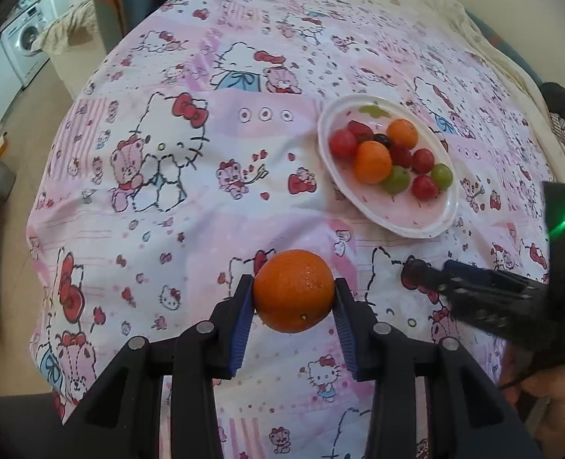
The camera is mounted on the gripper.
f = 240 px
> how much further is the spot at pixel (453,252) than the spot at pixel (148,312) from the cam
8.2 cm
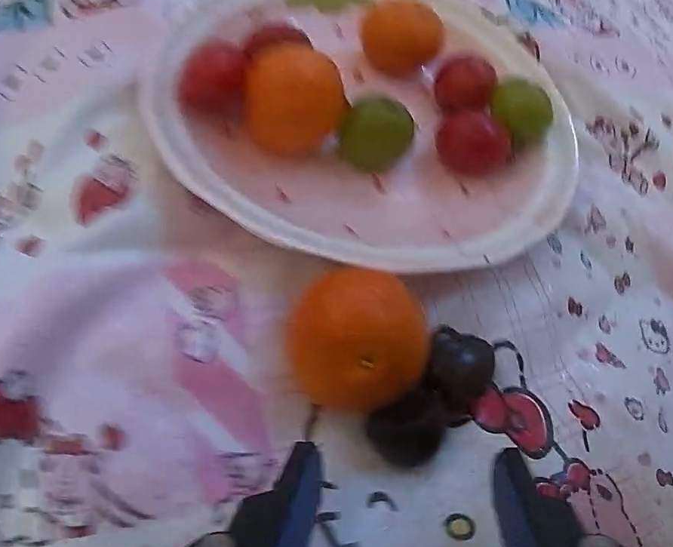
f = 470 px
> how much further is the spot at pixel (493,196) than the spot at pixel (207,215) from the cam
3.5 cm
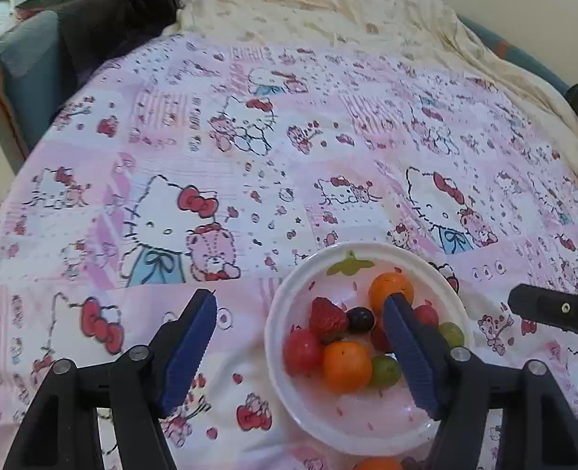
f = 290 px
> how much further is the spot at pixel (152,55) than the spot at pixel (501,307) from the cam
12.8 cm
